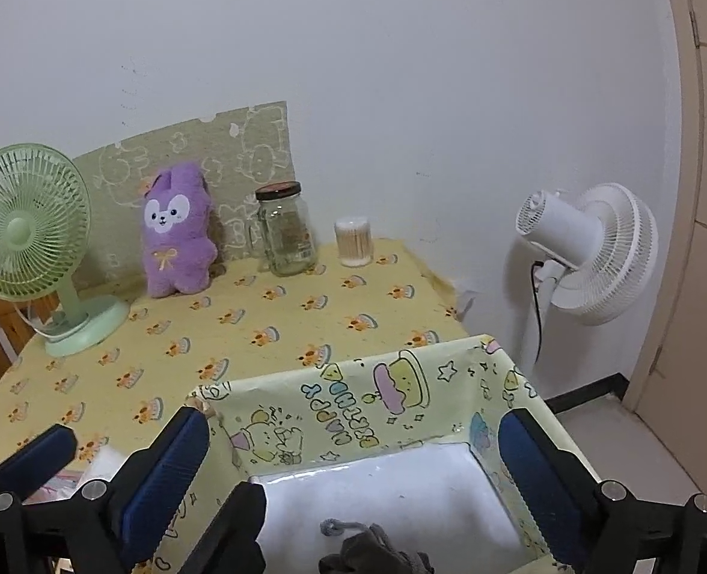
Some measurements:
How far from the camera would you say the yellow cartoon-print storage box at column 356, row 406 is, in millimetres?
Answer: 220 mm
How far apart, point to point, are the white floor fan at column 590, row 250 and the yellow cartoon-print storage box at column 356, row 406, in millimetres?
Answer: 565 mm
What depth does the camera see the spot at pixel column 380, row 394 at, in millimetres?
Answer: 220 mm
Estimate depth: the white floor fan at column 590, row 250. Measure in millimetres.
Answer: 566 mm
